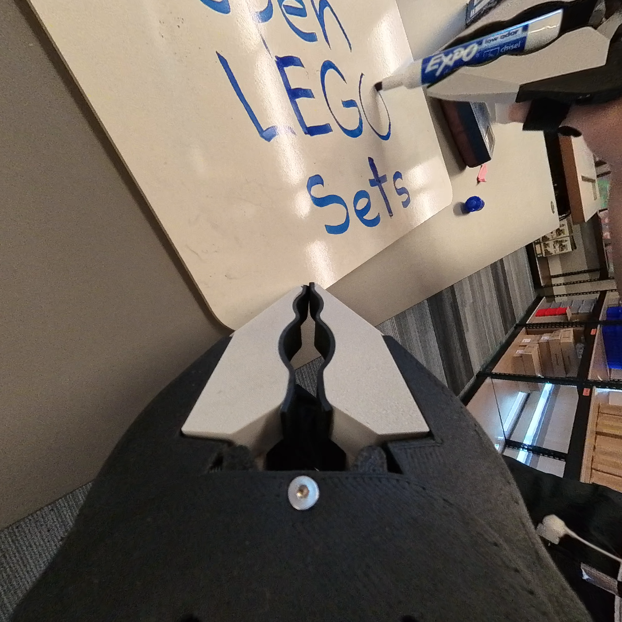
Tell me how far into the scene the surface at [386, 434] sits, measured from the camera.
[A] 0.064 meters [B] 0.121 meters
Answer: A
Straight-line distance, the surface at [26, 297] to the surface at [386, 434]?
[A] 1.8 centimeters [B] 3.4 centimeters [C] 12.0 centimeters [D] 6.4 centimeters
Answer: C
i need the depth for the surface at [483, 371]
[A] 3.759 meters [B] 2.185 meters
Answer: B
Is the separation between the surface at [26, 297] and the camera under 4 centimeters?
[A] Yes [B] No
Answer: B
